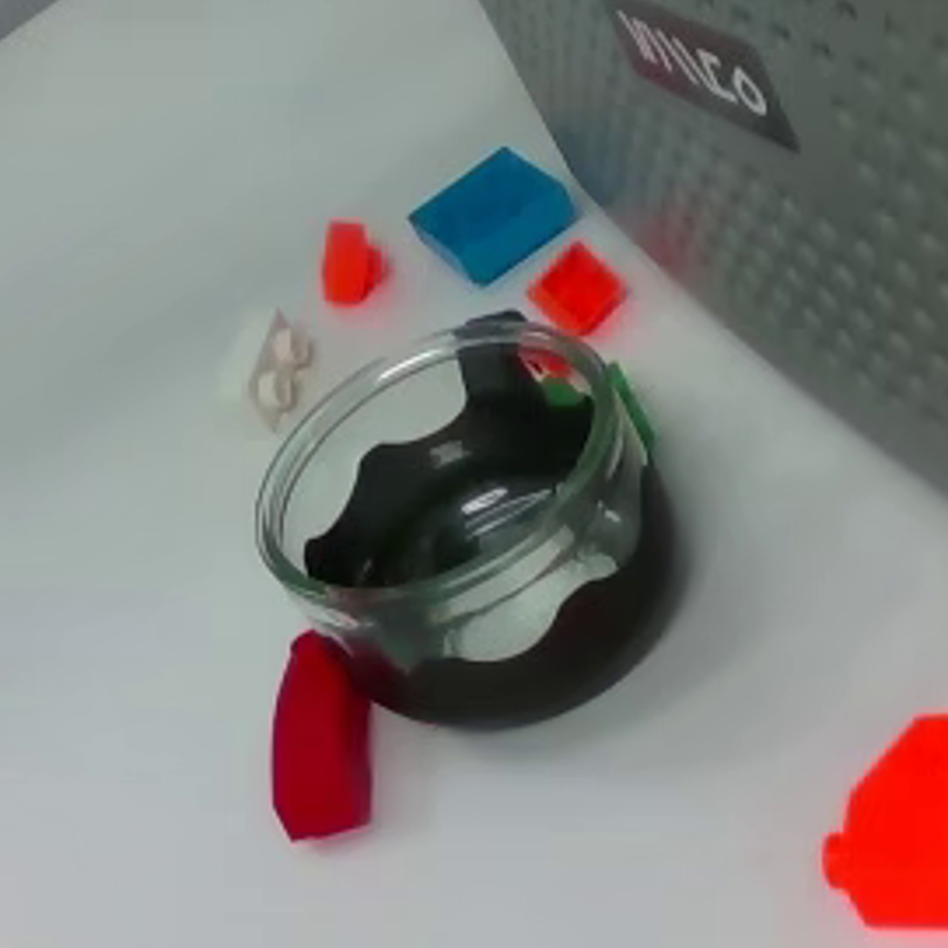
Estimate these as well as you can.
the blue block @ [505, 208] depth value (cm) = 52.7
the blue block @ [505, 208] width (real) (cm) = 3.4
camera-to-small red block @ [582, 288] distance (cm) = 49.3
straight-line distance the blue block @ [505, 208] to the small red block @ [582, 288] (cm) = 4.3
